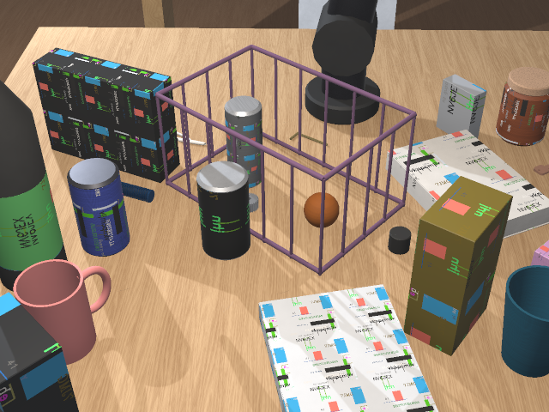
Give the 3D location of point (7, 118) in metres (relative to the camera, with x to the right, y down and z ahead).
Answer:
(-0.294, -0.096, 0.841)

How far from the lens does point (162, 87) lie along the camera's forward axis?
1090 millimetres

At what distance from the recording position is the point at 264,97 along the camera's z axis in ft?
4.457

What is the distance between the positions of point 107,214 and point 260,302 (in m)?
0.233

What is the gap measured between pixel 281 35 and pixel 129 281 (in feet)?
2.416

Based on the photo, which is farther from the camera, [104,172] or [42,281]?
[104,172]

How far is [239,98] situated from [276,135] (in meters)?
0.152

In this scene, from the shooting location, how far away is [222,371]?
34.64 inches

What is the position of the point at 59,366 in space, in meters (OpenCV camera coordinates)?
(-0.197, 0.147, 0.700)

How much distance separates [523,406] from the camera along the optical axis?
33.03 inches

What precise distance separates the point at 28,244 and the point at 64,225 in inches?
6.07

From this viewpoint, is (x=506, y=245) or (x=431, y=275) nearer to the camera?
(x=431, y=275)

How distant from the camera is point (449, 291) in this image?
2.760ft

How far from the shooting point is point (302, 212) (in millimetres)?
1105

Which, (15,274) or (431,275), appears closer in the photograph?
(431,275)

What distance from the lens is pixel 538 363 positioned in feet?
2.786

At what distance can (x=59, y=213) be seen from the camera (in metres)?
1.107
